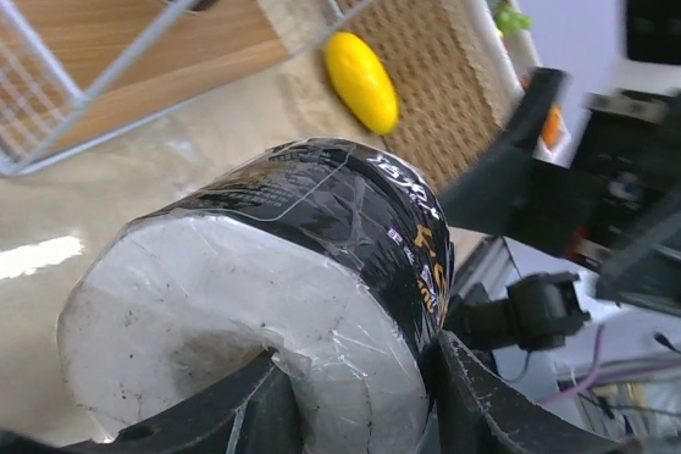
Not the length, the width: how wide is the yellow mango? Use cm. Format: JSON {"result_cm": 5.8}
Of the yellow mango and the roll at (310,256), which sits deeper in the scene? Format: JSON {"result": "yellow mango"}
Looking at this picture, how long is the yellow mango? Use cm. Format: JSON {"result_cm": 11.7}
